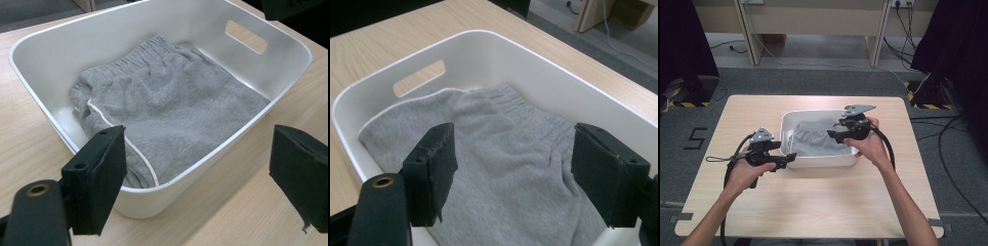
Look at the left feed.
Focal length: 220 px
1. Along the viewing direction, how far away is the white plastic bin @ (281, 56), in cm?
Approximately 27.9 cm.
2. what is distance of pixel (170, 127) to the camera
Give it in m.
0.245 m, roughly.
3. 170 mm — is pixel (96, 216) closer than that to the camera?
Yes
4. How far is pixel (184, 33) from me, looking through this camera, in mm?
Estimated at 361 mm.
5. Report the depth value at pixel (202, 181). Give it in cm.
Its depth is about 24.1 cm.
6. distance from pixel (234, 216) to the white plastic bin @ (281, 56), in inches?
Looks like 8.2 in.
